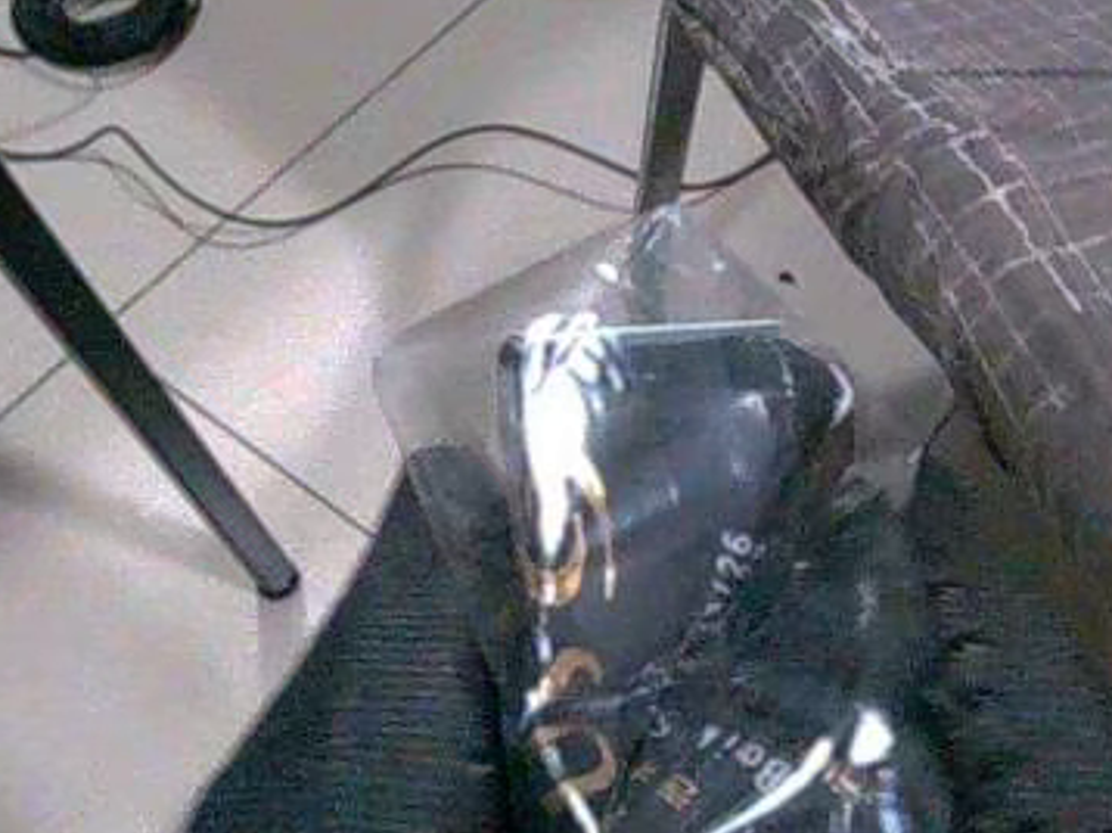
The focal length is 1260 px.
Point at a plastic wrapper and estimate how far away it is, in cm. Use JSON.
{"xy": [653, 483], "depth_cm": 7.1}
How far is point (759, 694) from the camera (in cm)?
6.6
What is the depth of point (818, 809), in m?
0.063
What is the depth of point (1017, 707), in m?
0.066
